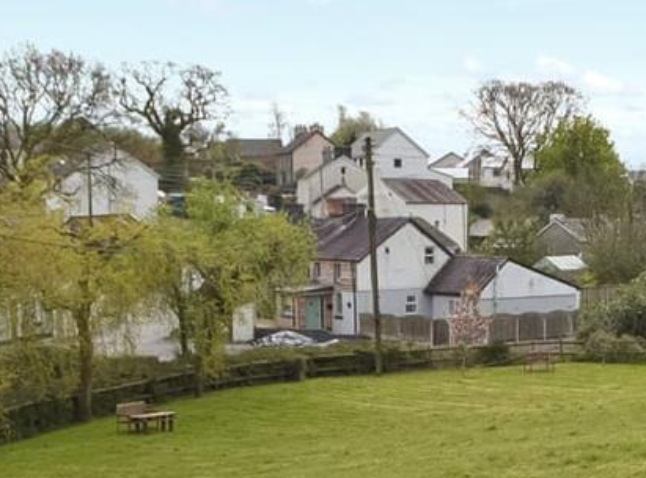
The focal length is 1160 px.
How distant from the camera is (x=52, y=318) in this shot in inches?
1621

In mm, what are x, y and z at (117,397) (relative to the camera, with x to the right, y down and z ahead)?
(-7170, 5603, 41894)

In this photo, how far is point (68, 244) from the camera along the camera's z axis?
126 ft

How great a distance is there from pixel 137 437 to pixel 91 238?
8.46 m

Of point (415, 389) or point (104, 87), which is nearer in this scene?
point (415, 389)

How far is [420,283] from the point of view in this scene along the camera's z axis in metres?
70.5

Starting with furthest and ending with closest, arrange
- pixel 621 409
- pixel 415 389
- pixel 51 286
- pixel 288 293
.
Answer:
pixel 288 293 → pixel 415 389 → pixel 51 286 → pixel 621 409

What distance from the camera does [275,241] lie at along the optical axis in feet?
170

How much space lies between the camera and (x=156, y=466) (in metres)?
28.6

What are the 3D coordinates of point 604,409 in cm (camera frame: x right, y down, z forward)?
(709, 431, 2856)

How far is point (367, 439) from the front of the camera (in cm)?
2981

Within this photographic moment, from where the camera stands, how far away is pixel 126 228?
41820 mm

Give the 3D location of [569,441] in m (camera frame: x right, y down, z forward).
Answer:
(4.73, 3.89, 21.76)

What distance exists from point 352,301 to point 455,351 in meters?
17.0

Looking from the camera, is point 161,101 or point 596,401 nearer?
point 596,401

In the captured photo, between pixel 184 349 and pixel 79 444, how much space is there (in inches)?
454

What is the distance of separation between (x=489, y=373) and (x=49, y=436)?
1999 cm

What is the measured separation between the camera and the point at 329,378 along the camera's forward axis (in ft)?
163

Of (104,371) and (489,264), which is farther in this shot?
(489,264)

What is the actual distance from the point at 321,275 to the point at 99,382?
1243 inches

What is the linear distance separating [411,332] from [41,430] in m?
31.5

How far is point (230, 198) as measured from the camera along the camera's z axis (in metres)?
51.8

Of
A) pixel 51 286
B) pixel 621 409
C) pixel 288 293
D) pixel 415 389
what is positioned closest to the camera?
pixel 621 409
